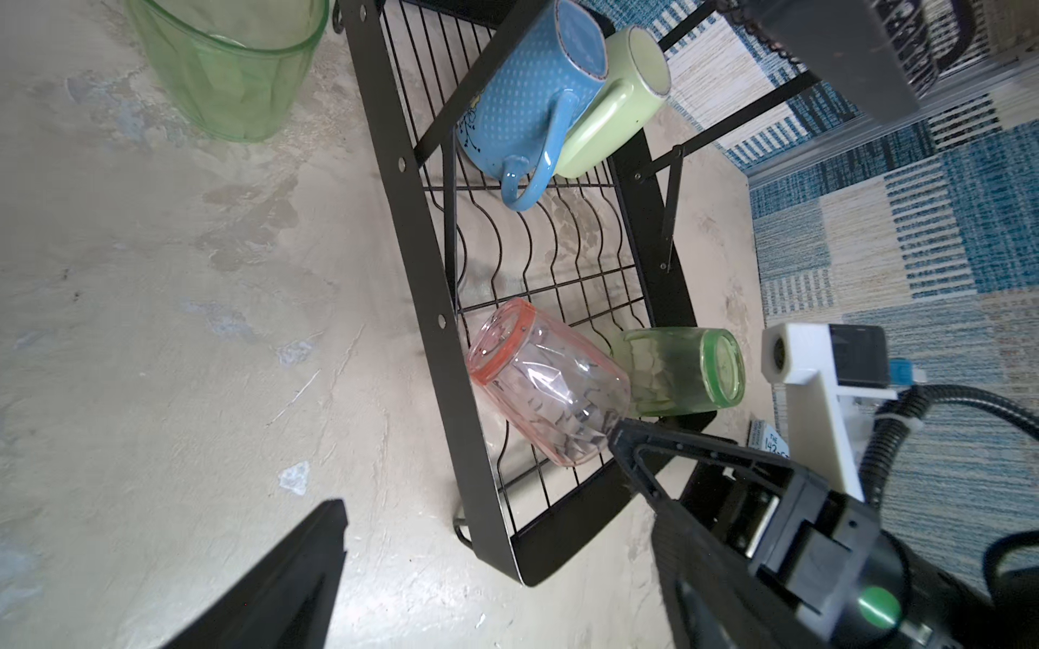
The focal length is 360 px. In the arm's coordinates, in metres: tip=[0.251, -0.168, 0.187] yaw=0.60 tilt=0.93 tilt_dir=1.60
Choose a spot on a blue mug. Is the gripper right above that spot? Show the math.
Blue mug: at (517, 120)
Spot straight below the gripper: (341, 465)
Offset right in the picture ~ 0.074 m
Offset up in the picture ~ 0.217 m
Picture right, in the arm's axes = (cos(yaw), sin(yaw)) = (cos(0.60), sin(0.60)) = (0.825, 0.565)
Picture up, in the arm's axes = (-sin(yaw), cos(yaw)) = (-0.565, 0.825)
Move = offset right * picture right + offset up * picture up = 0.074 * (0.825, 0.565) + 0.217 * (-0.565, 0.825) = (-0.062, 0.221) m
Goal = tip + move = (0.251, -0.168) + (-0.062, 0.221) = (0.189, 0.053) m
Distance to move = sqrt((-0.062)**2 + 0.221**2) = 0.230 m
Lined up (within 0.02 m)? 0.230 >= 0.02, so no
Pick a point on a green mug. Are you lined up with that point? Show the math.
Green mug: at (629, 100)
Spot straight below the gripper: (341, 465)
Offset right in the picture ~ 0.152 m
Offset up in the picture ~ 0.246 m
Picture right, in the arm's axes = (cos(yaw), sin(yaw)) = (cos(0.60), sin(0.60)) = (0.825, 0.565)
Picture up, in the arm's axes = (-sin(yaw), cos(yaw)) = (-0.565, 0.825)
Move = offset right * picture right + offset up * picture up = 0.152 * (0.825, 0.565) + 0.246 * (-0.565, 0.825) = (-0.014, 0.289) m
Goal = tip + move = (0.251, -0.168) + (-0.014, 0.289) = (0.237, 0.121) m
Distance to move = sqrt((-0.014)**2 + 0.289**2) = 0.289 m
Lined up (within 0.02 m)? 0.289 >= 0.02, so no
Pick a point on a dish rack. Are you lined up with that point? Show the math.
Dish rack: at (582, 255)
Spot straight below the gripper: (341, 465)
Offset right in the picture ~ 0.207 m
Offset up in the picture ~ 0.179 m
Picture right, in the arm's axes = (cos(yaw), sin(yaw)) = (cos(0.60), sin(0.60)) = (0.825, 0.565)
Picture up, in the arm's axes = (-sin(yaw), cos(yaw)) = (-0.565, 0.825)
Move = offset right * picture right + offset up * picture up = 0.207 * (0.825, 0.565) + 0.179 * (-0.565, 0.825) = (0.070, 0.265) m
Goal = tip + move = (0.251, -0.168) + (0.070, 0.265) = (0.321, 0.097) m
Distance to move = sqrt(0.070**2 + 0.265**2) = 0.274 m
Lined up (within 0.02 m)? 0.274 >= 0.02, so no
